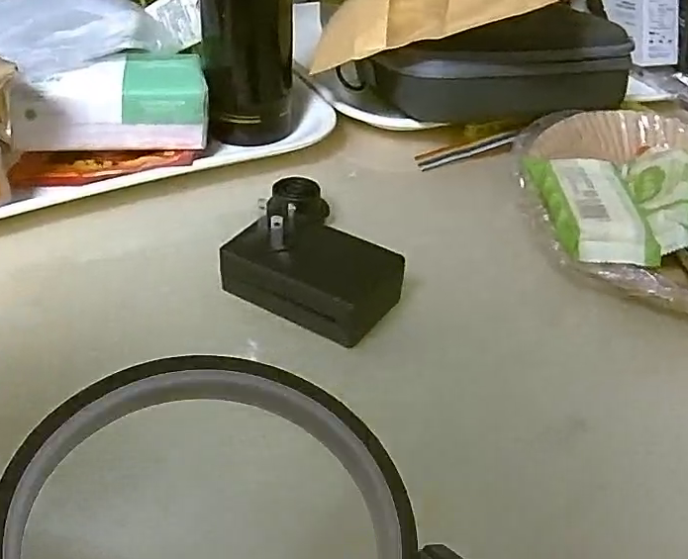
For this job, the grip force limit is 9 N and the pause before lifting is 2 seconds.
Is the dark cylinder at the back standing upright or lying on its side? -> It is standing upright.
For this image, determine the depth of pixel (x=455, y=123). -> 53.8 cm or so.
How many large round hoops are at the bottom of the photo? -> One
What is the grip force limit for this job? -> The grip force limit is 9 N.
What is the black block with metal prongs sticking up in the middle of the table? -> It is a plug-in power adapter.
